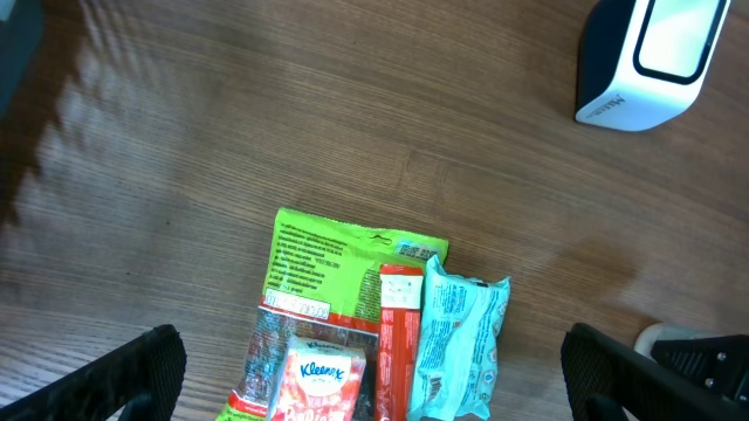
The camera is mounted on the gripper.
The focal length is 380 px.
the pale teal plastic packet at (464,302) offset from gripper (L/R):
6.8 centimeters to the right.
approach-axis distance from the gripper tips to the pale teal plastic packet at (464,302):
15.8 centimeters.
distance, fingertips to the green packet at (329,253):
19.4 centimeters.
